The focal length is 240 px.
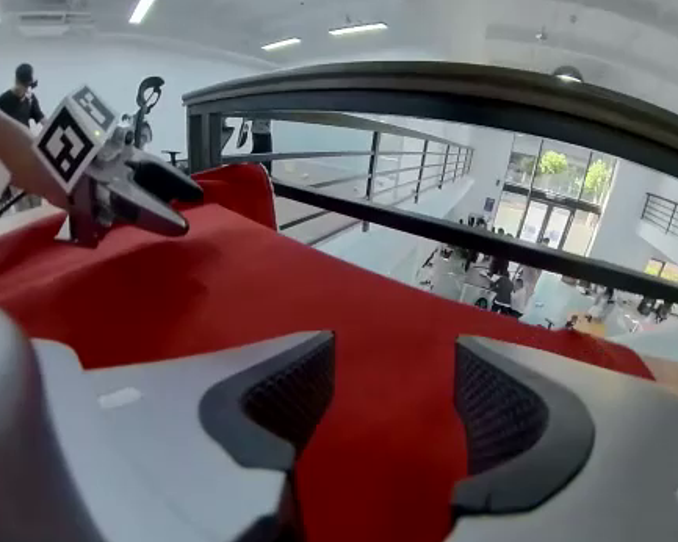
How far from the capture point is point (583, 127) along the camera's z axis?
14.2 centimetres

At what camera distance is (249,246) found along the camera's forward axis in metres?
0.311

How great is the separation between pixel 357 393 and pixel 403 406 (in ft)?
0.097

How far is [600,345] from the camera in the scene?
0.146 metres

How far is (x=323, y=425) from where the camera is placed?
134 millimetres

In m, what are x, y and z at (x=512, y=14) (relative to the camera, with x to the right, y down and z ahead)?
(2.602, -4.075, 1.716)

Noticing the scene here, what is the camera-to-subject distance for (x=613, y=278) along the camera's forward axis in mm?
202

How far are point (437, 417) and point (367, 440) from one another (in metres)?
0.045

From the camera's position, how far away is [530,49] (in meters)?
2.278

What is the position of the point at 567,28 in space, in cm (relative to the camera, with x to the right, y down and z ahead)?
(345.2, -373.8, 133.9)

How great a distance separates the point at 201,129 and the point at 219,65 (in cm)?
621.0

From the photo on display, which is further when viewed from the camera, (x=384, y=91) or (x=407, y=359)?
(x=384, y=91)

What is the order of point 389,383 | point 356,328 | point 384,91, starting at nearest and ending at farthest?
point 389,383
point 356,328
point 384,91

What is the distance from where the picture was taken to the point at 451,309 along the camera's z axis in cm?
21.3

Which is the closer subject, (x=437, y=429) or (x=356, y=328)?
(x=437, y=429)

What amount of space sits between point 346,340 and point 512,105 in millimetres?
305

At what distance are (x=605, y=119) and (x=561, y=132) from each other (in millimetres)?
56

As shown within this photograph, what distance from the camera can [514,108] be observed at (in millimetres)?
181

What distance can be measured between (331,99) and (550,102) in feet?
1.045

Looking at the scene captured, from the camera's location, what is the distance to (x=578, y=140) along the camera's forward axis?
0.155 meters

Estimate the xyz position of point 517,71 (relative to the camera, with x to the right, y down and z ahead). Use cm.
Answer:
(19.8, -22.7, 15.9)

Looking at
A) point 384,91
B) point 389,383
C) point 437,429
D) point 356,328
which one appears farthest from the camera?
point 384,91
